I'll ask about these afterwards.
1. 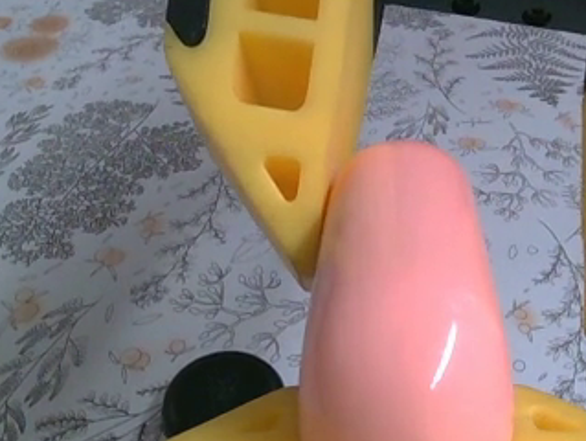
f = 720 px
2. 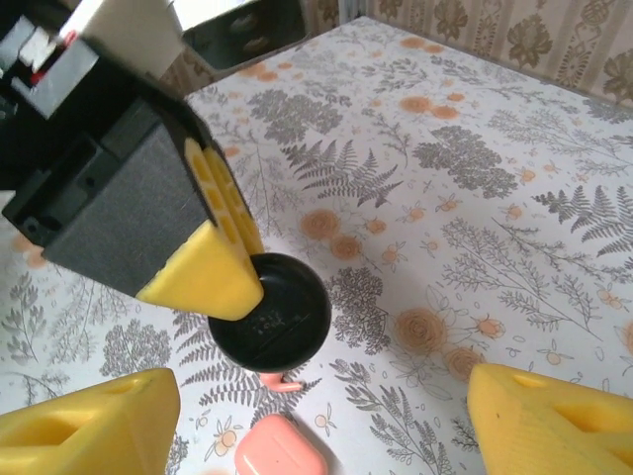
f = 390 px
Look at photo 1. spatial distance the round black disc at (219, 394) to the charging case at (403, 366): 9.5 inches
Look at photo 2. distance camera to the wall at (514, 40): 22.2 inches
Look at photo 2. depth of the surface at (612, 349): 11.2 inches
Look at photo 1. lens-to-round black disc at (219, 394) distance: 11.6 inches
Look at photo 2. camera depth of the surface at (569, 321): 11.9 inches
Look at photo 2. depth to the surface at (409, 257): 14.1 inches
